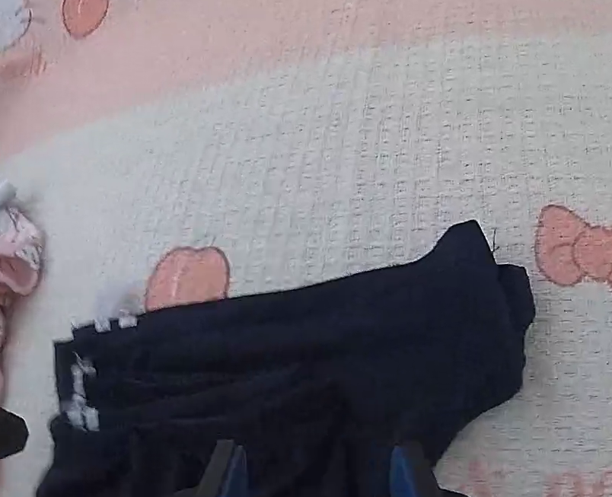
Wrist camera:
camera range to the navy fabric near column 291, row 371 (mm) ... 161
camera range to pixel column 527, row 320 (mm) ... 144
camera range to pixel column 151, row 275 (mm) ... 218
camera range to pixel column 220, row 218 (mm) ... 219
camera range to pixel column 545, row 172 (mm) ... 175
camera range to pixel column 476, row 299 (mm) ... 148
